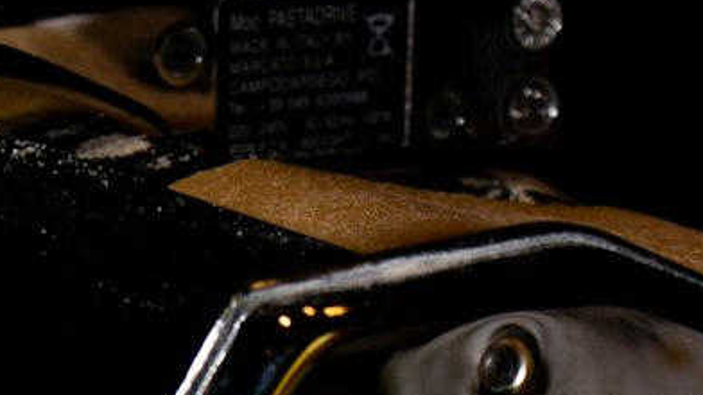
The z-distance from the camera to the machine label plate is 819 millimetres.
